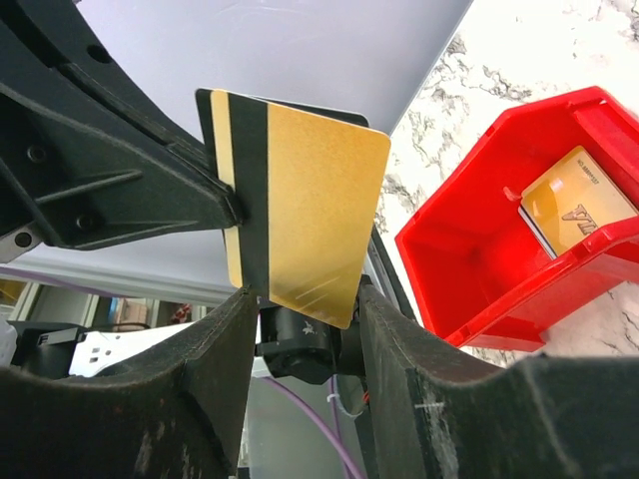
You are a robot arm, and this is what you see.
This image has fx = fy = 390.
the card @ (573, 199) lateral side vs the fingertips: right
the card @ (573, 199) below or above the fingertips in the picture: above
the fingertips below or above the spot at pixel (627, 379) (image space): above
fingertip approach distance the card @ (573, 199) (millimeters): 120
